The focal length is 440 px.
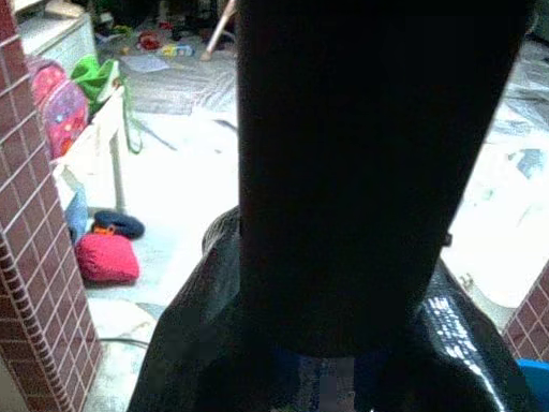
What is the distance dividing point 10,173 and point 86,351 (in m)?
0.432

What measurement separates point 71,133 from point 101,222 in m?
0.344

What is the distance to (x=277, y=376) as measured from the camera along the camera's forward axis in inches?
2.53

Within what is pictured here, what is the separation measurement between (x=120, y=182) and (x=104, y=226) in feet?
0.397

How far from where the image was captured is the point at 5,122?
51.0 cm

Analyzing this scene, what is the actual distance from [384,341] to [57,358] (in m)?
0.767

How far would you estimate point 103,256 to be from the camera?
101.1cm

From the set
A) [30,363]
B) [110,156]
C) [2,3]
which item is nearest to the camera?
[2,3]

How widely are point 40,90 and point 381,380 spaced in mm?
874

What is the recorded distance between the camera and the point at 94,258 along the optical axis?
1005 mm

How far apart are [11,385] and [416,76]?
0.863 metres

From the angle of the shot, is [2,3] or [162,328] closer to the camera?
[162,328]

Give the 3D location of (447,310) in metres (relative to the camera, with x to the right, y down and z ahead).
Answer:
(0.025, 0.015, 0.062)

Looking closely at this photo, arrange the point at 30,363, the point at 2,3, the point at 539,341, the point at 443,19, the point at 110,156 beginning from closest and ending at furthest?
the point at 443,19 → the point at 2,3 → the point at 30,363 → the point at 539,341 → the point at 110,156

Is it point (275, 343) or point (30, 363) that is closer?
point (275, 343)

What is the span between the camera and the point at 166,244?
45.11 inches

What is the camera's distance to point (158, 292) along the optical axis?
102.1cm

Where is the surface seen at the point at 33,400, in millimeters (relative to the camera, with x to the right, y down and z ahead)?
(-410, 332, 738)

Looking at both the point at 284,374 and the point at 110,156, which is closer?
the point at 284,374

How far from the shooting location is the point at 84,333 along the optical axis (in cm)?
80.5

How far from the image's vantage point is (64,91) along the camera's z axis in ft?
2.723

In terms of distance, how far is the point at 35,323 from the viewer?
0.616 m

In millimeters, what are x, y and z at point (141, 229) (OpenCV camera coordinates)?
(-354, 60, 1149)
